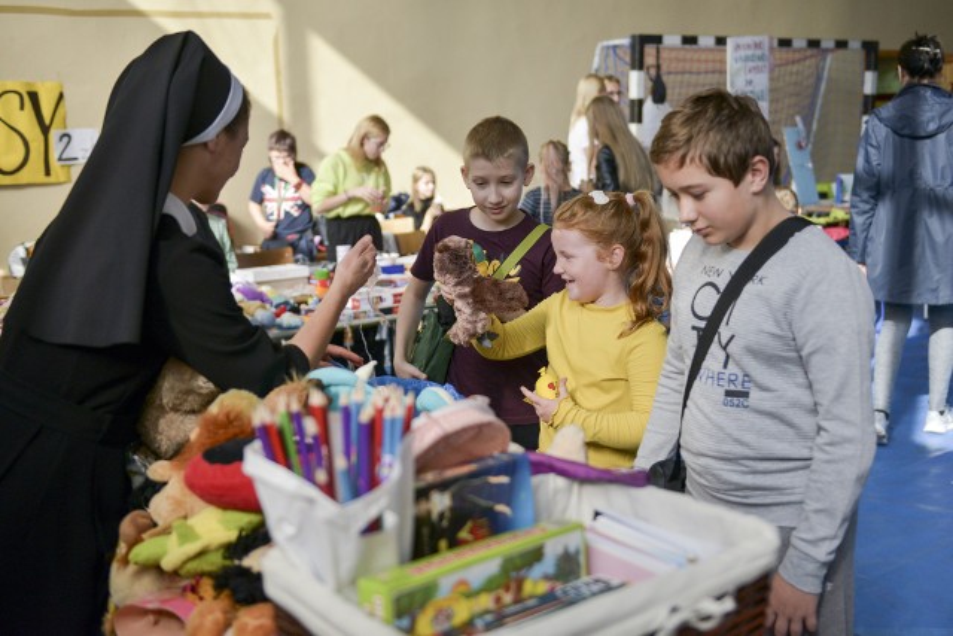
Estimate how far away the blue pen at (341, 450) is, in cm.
102.1
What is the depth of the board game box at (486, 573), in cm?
98.9
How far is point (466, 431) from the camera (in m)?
1.128
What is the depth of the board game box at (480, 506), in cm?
112.5
